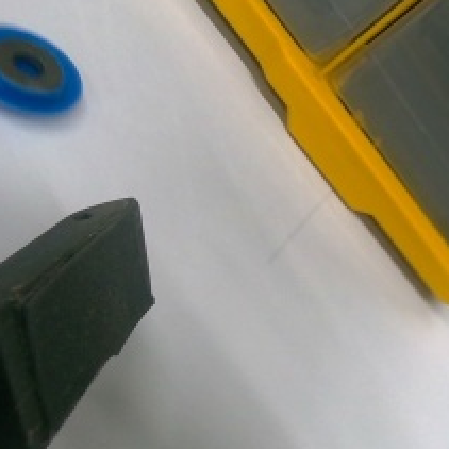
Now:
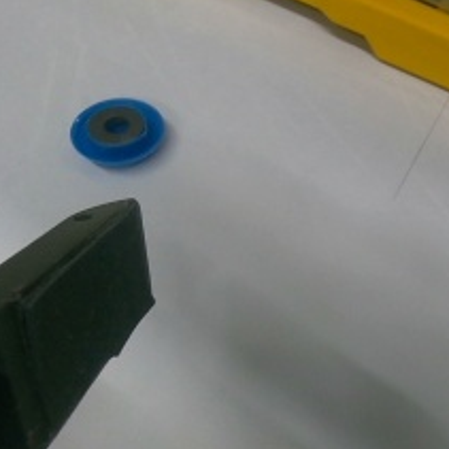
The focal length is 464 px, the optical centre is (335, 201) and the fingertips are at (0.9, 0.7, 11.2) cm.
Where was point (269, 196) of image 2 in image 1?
[161, 216]
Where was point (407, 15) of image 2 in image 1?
[331, 111]
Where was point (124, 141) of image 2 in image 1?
[30, 87]
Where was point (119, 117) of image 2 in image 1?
[34, 59]
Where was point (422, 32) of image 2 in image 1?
[335, 131]
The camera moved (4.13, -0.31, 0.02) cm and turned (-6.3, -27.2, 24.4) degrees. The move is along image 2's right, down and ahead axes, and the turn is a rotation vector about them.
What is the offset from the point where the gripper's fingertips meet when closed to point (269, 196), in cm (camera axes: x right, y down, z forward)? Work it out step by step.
Same point in image 1: (161, 216)
Lens distortion: small
With the camera's turn undone = (161, 216) rotated by (6.3, 27.2, -24.4) degrees = (393, 187)
Parallax in x = 393 − 269 = 124 px
Pixels from centre = 393 − 335 = 58 px
Depth = (focal length × move right − pixels from centre × move ahead) ÷ parallax = (464 × 4.13 − 58 × 0.02) ÷ 124 = (1916.32 − 1.16) ÷ 124 = 1915.16 ÷ 124 = 15.4 cm
Right of the camera = (x − centre x) × depth ÷ focal length = (269 − 335) × 15.4 ÷ 464 = -2.2 cm
Down from the camera = (y − centre y) × depth ÷ focal length = (196 − 201) × 15.4 ÷ 464 = -0.2 cm
From the fingertips = (right, down, depth) − fingertips = (-2.2, -0.2, 15.4) − (0.9, 0.7, 11.2) = (-3.1, -0.9, 4.2) cm
Between the fingers? no
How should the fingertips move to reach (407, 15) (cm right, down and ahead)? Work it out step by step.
Same point in image 1: (331, 111)
Lens distortion: small
With the camera's turn undone = (331, 111) rotated by (6.3, 27.2, -24.4) degrees = (508, 6)
Parallax in x = 508 − 407 = 101 px
Pixels from centre = 508 − 335 = 173 px
Depth = (focal length × move right − pixels from centre × move ahead) ÷ parallax = (464 × 4.13 − 173 × 0.02) ÷ 101 = (1916.32 − 3.46) ÷ 101 = 1912.86 ÷ 101 = 18.9 cm
Right of the camera = (x − centre x) × depth ÷ focal length = (407 − 335) × 18.9 ÷ 464 = 2.9 cm
Down from the camera = (y − centre y) × depth ÷ focal length = (15 − 201) × 18.9 ÷ 464 = -7.6 cm
From the fingertips = (right, down, depth) − fingertips = (2.9, -7.6, 18.9) − (0.9, 0.7, 11.2) = (2.0, -8.3, 7.7) cm
Between the fingers? no
